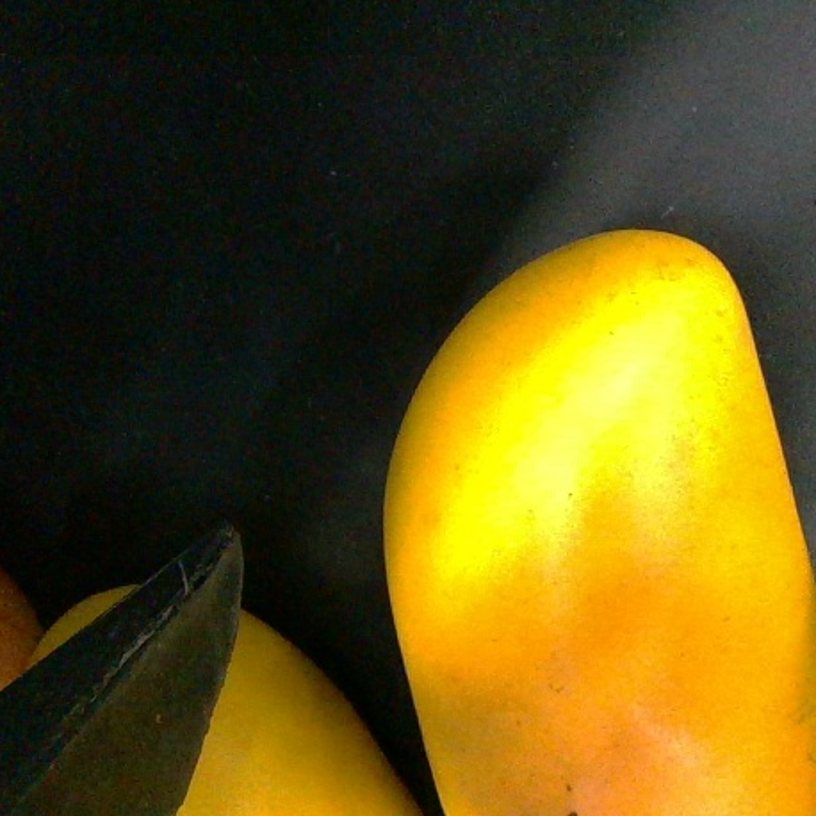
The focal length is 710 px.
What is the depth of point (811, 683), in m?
0.086
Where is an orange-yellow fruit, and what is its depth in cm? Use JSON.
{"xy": [619, 642], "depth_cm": 8.3}
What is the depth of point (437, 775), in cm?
9.6
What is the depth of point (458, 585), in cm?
8.7
